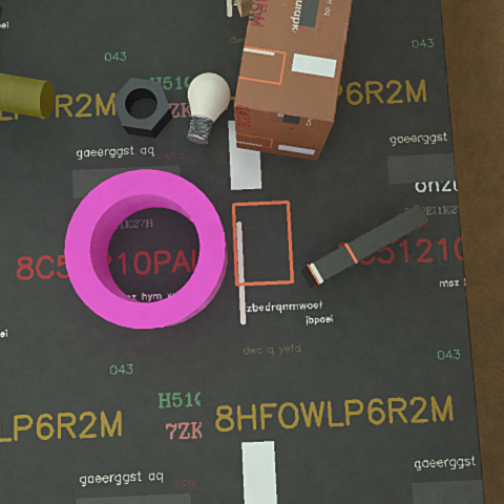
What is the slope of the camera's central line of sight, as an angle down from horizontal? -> 84°
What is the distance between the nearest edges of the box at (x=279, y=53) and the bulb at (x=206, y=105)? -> 0.010m
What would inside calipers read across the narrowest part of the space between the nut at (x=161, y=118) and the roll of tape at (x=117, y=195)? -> 0.038m
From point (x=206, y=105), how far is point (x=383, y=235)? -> 0.162m
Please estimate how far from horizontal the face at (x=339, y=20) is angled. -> 0°
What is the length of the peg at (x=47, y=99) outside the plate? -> 0.068m
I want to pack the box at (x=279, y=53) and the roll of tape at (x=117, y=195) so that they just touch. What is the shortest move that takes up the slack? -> 0.050m
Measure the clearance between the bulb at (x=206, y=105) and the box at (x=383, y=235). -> 0.121m
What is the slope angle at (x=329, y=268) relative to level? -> 0°
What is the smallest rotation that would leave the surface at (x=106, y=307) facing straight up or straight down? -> 0°
